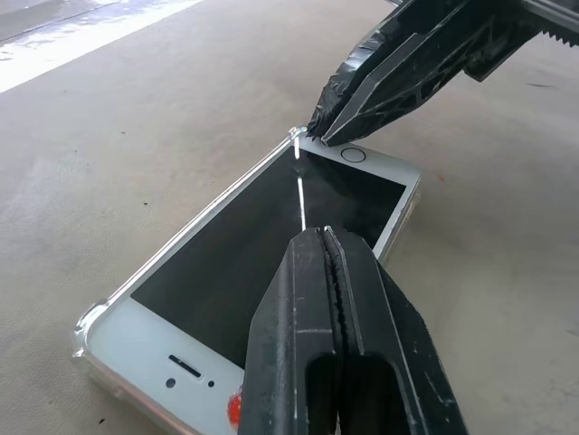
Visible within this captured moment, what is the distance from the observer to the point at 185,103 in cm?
17.8

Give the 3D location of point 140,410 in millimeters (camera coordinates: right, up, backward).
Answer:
(-36, -46, -85)

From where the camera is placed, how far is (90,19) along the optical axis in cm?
22.7

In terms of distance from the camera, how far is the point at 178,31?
0.754 feet

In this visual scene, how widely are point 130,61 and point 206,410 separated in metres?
0.192

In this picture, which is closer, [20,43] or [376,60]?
[376,60]

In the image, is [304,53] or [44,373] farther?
[304,53]

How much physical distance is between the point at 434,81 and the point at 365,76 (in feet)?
0.082

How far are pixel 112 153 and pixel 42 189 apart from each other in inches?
1.17

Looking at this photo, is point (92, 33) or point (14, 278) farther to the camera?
point (92, 33)

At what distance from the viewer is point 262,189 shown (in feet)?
0.421

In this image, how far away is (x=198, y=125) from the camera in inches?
6.59

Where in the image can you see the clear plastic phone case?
(89, 324)

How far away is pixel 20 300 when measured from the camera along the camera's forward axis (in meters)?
0.103

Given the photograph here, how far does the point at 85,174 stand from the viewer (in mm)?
138

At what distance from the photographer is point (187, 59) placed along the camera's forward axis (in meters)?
0.208

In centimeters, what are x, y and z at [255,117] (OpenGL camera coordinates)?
(-1.7, 5.1, -17.7)
